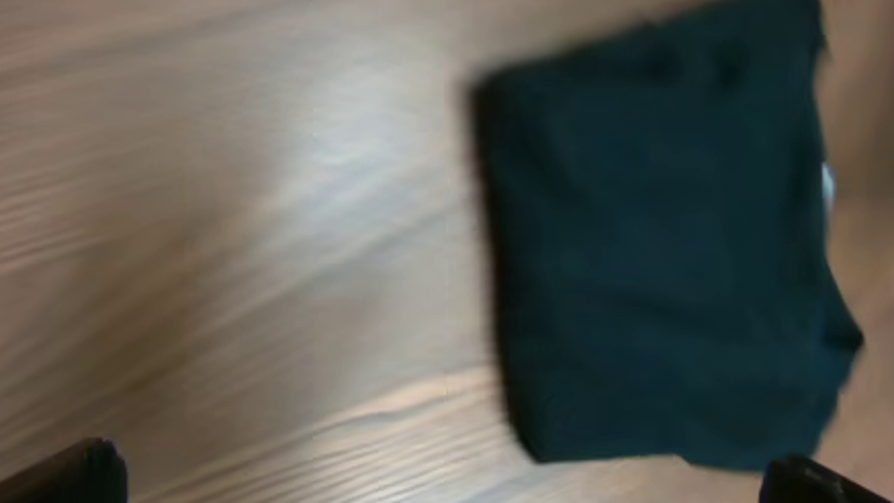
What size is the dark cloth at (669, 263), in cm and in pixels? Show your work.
Physical size ≈ 25.8 cm
Edges: (640, 27), (694, 463)
Size in the image = √((694 - 640)² + (463 - 27)²) = 439 px
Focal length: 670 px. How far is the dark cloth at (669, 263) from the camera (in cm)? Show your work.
Depth = focal length × physical size / size in the image = 670 × 25.8 / 439 = 39.4 cm
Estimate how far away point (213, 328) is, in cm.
33.0
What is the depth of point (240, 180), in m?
0.33
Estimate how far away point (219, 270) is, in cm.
32.9
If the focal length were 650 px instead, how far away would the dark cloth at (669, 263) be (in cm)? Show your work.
Depth = focal length × physical size / size in the image = 650 × 25.8 / 439 = 38.2 cm
